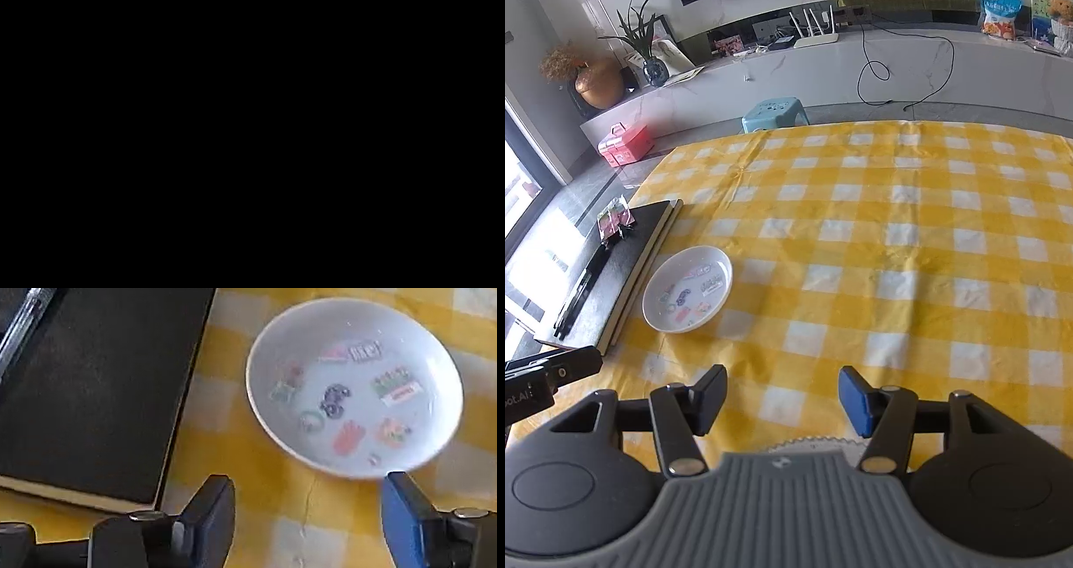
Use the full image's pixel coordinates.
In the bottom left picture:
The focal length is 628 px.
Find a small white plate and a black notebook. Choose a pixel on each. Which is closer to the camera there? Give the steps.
Small white plate: pixel (357, 386), depth ≈ 28.5 cm
Black notebook: pixel (67, 333), depth ≈ 25.6 cm
Depths: 25.6 < 28.5
Closer to the camera: black notebook
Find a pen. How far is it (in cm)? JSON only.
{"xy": [25, 333], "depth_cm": 24.8}
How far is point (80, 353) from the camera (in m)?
0.25
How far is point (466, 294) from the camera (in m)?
0.34
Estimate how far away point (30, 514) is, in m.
0.22
